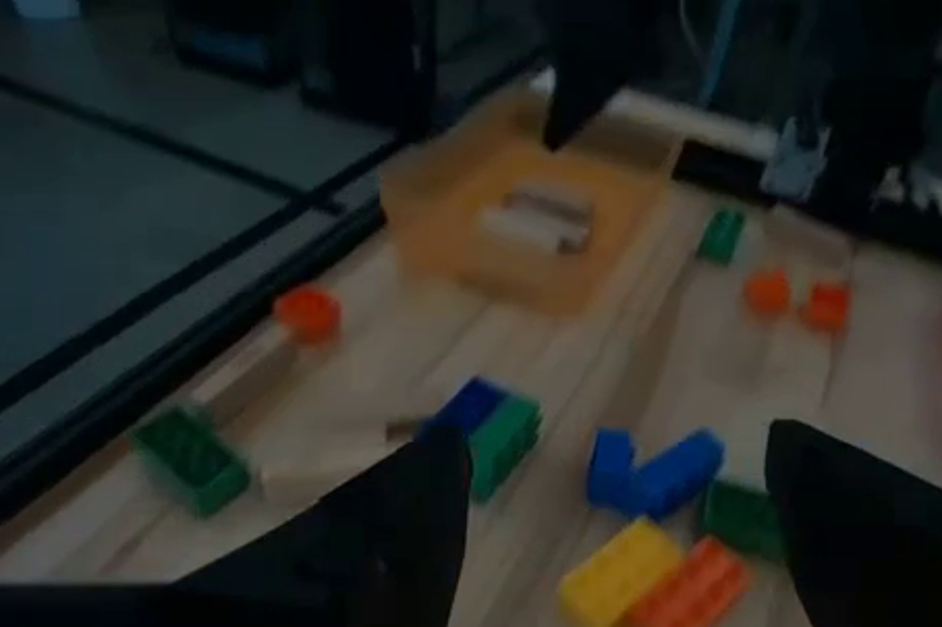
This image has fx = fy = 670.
1. to point at the green brick at [191, 457] how must the gripper move in left right and up down
(in m) Format: JSON Positive means right and up.
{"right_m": -0.217, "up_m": -0.130}
2. to point at the yellow brick at [638, 559] how must the gripper move in left right and up down
(in m) Format: JSON Positive means right and up.
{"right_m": 0.027, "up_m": -0.175}
3. How far forward of the tool tip is the green brick at [191, 457], along the tool axis? (in m) Format: JSON
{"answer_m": 0.224}
4. What is the projected distance from the fingertips to the yellow brick at [638, 559] along the approach direction? (in m) Format: JSON
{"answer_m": 0.198}
